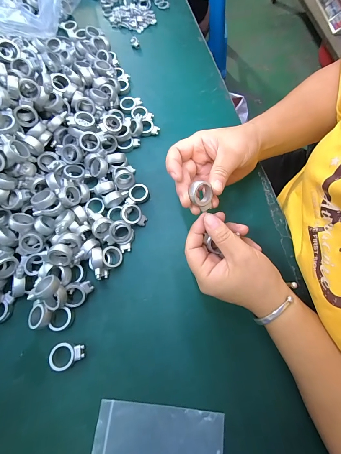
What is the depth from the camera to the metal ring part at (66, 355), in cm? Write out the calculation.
Edge pixels: (50, 368), (84, 345)
Physical span across the line of sight ≈ 4.4 cm
Apparent span = √((84 - 50)² + (368 - 345)²) = 41 px
Focal length ≈ 250 px
Depth = focal length × physical span / apparent span = 250 × 4.4 / 41 = 26.8 cm
